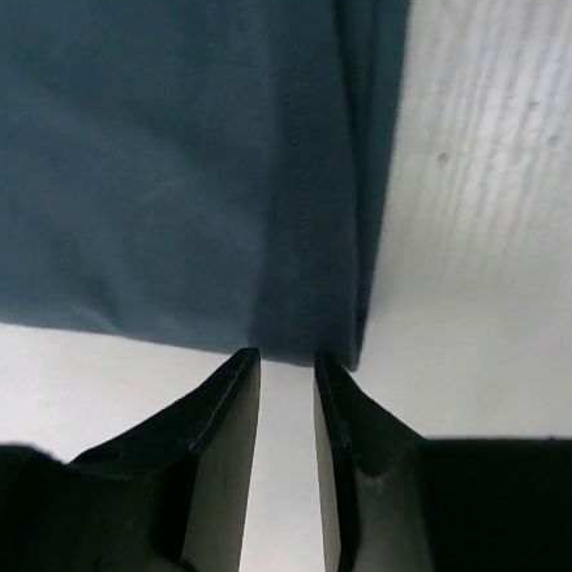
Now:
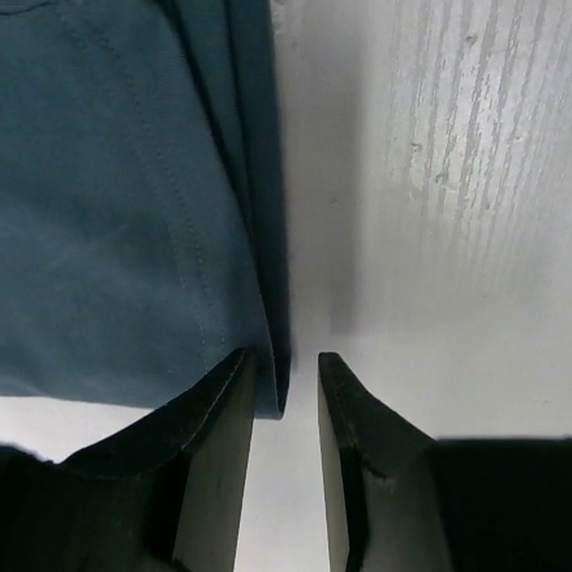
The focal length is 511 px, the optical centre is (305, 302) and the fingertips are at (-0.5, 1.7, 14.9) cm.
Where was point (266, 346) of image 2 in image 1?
[348, 302]
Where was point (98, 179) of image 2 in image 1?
[215, 108]
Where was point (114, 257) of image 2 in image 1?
[214, 192]
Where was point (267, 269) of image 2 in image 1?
[367, 218]
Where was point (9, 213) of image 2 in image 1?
[116, 141]
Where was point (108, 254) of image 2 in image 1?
[209, 189]
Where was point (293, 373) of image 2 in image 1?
[365, 334]
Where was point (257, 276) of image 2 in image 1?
[355, 225]
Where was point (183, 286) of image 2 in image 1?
[279, 228]
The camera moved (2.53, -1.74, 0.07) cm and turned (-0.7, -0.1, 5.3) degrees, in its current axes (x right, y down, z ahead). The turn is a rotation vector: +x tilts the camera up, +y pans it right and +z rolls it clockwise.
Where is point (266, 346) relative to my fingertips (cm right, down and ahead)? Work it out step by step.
In image 1: (348, 302)
Lens distortion: small
With the camera's turn undone = (348, 302) rotated by (0.7, 0.1, -5.3) degrees = (348, 292)
Shift in x = 348 - 266 = 82 px
Pixels from centre = 348 - 305 = 43 px
Depth = (focal length * move right - pixels from centre * move ahead) / shift = (511 * 2.53 - 43 * 0.07) / 82 = (1292.83 - 3.01) / 82 = 1289.82 / 82 = 15.7 cm
Right of the camera = (x - centre x) * depth / focal length = (266 - 305) * 15.7 / 511 = -1.2 cm
Down from the camera = (y - centre y) * depth / focal length = (346 - 302) * 15.7 / 511 = 1.4 cm
From the fingertips = (right, down, depth) - fingertips = (-1.2, 1.4, 15.7) - (-0.5, 1.7, 14.9) = (-0.7, -0.3, 0.8) cm
Between the fingers? maybe
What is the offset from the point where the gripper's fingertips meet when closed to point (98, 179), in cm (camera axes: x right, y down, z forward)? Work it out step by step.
In image 1: (215, 108)
Lens distortion: small
With the camera's turn undone = (215, 108) rotated by (0.7, 0.1, -5.3) degrees = (198, 110)
Shift in x = 198 - 98 = 100 px
Pixels from centre = 198 - 305 = -107 px
Depth = (focal length * move right - pixels from centre * move ahead) / shift = (511 * 2.53 - (-107) * 0.07) / 100 = (1292.83 - (-7.49)) / 100 = 1300.32 / 100 = 13.0 cm
Right of the camera = (x - centre x) * depth / focal length = (98 - 305) * 13.0 / 511 = -5.3 cm
Down from the camera = (y - centre y) * depth / focal length = (179 - 302) * 13.0 / 511 = -3.1 cm
From the fingertips = (right, down, depth) - fingertips = (-5.3, -3.1, 13.0) - (-0.5, 1.7, 14.9) = (-4.8, -4.8, -1.9) cm
Between the fingers? no
